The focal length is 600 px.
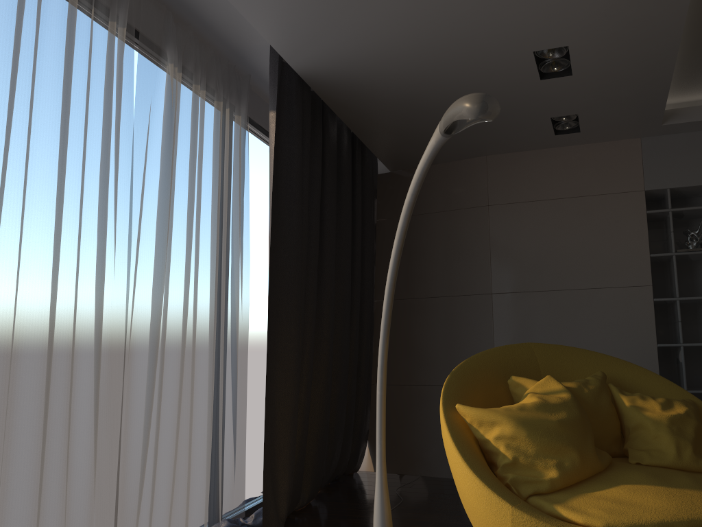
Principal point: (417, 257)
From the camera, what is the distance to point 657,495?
228 centimetres

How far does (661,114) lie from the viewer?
4.03 metres

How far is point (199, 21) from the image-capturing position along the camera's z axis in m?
3.14

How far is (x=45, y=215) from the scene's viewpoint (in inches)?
86.8

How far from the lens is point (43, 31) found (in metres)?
2.30

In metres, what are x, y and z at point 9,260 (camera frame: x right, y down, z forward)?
(-1.39, 0.01, 2.06)

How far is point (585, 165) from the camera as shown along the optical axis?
15.0 ft

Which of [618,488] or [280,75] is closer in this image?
[618,488]

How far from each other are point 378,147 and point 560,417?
2697 millimetres

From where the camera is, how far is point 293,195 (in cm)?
349

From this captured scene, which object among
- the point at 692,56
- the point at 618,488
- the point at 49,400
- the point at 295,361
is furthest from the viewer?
the point at 692,56

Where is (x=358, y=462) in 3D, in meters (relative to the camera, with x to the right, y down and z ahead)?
(-0.48, 1.67, 4.90)

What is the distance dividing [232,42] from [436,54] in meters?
1.16

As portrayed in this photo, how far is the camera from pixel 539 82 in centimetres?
351

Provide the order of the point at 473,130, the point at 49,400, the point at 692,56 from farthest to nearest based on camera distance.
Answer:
the point at 473,130, the point at 692,56, the point at 49,400

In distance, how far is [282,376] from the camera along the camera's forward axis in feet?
10.7

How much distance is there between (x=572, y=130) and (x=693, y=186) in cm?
96

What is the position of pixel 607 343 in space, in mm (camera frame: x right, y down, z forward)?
(1370, 618, 4341)

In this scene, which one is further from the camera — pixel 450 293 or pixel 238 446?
pixel 450 293

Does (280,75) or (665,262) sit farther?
(665,262)

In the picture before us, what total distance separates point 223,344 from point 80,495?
1.21 meters

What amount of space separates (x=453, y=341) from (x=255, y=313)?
159cm

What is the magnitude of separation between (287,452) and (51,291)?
4.98 feet
